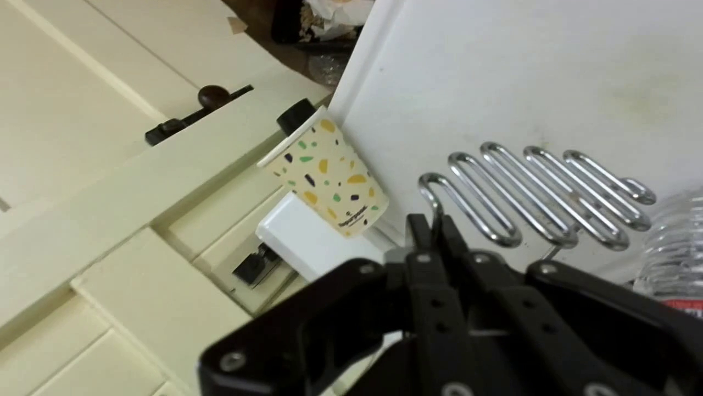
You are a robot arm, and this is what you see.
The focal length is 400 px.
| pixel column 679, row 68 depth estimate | 21.3 centimetres |
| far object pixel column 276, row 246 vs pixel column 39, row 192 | pixel column 39, row 192 |
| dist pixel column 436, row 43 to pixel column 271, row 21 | 38.3 centimetres |
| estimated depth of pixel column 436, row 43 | 28.3 centimetres |
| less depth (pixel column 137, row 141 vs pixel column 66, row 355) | pixel column 66, row 355 |
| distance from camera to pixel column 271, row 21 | 58.7 centimetres |
